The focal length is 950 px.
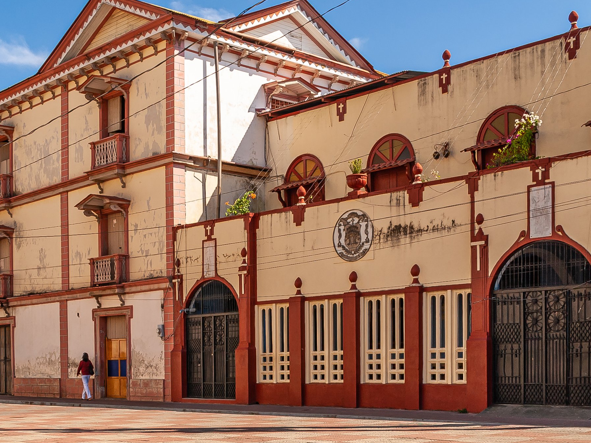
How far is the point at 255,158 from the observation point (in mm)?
28800

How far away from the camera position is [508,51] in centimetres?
2254

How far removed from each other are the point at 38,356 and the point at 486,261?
17594 millimetres

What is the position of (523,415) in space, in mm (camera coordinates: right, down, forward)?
(4293, 3664, 18519)

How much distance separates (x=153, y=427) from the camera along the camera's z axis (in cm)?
1620

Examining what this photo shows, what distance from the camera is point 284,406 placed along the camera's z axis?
76.2ft

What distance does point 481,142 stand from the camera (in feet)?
74.7

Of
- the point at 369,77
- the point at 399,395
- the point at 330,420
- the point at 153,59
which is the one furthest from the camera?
the point at 369,77

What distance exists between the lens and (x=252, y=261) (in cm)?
2462

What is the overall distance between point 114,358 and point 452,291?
1237cm

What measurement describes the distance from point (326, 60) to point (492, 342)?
1385 centimetres

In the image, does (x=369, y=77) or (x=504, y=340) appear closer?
(x=504, y=340)

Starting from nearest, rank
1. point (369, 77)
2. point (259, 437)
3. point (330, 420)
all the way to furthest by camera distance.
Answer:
point (259, 437)
point (330, 420)
point (369, 77)

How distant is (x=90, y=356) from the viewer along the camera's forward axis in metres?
29.1

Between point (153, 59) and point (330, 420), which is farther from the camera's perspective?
point (153, 59)

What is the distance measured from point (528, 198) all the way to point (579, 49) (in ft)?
13.7

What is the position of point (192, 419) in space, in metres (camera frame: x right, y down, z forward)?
(-1.99, 3.82, 18.38)

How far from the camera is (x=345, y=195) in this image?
84.8 ft

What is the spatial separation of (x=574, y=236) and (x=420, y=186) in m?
3.85

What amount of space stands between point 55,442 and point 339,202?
11220 millimetres

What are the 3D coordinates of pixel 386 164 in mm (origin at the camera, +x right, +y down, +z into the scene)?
(2339, -1494, 24900)

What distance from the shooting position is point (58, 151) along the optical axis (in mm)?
31188

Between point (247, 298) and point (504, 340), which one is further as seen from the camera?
point (247, 298)
